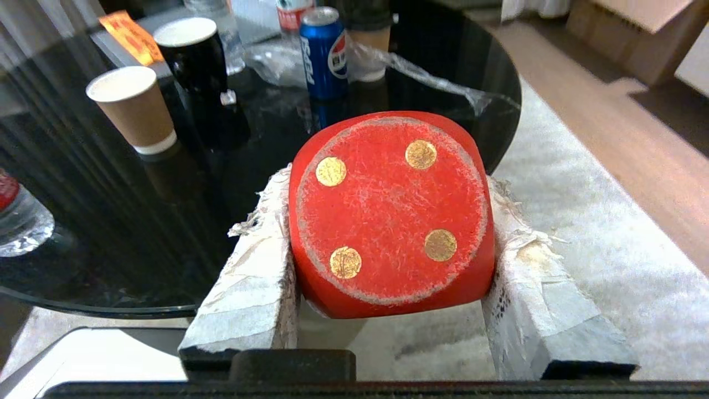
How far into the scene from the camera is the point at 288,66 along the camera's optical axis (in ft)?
1.86

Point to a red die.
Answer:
(390, 213)

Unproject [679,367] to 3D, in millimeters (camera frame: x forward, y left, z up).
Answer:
(674, -625, -316)

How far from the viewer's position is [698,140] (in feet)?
3.58

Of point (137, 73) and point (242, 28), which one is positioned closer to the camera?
point (137, 73)

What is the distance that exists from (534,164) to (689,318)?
0.50 meters

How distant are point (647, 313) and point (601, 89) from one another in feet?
2.94

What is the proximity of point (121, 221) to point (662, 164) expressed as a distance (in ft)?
4.41

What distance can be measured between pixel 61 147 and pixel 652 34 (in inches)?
67.28

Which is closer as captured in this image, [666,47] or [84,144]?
[84,144]

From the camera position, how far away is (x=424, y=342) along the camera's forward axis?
0.73 meters

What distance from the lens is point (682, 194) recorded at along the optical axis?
3.130 ft

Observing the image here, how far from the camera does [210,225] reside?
403 mm

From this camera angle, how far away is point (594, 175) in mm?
1013

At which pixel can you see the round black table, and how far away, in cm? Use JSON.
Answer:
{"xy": [82, 232], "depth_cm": 40.6}

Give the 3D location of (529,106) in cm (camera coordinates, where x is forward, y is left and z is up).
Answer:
(124.0, -61.7, 33.8)

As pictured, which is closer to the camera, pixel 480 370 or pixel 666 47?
pixel 480 370

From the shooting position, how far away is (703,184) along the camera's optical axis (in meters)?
0.97

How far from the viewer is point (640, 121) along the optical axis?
116.2cm
